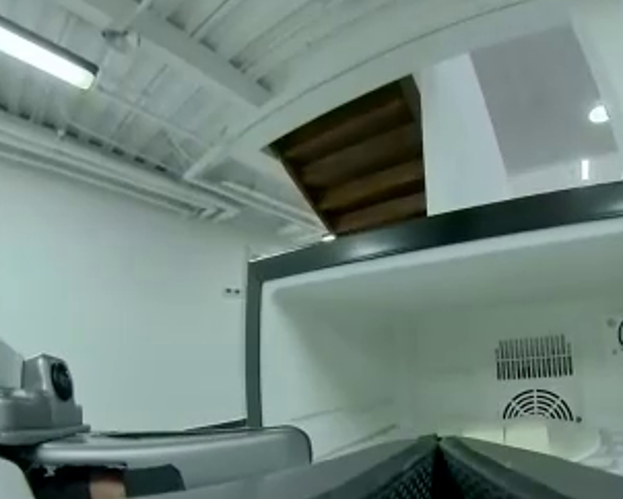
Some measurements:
Compare the point at (384, 291) with the point at (428, 250): which one is closer to the camera?
The point at (428, 250) is nearer.
Tell me: the point at (452, 252) or the point at (533, 281), which is nearer the camera?
The point at (452, 252) is nearer.
distance camera the point at (506, 281)
Maybe 0.214 metres.
Tell me how far into the scene the point at (405, 427) sits, measured from the camera.
Its depth is about 0.364 metres.
Say the depth of the point at (601, 388).
It's roughly 0.214 metres from the lens.
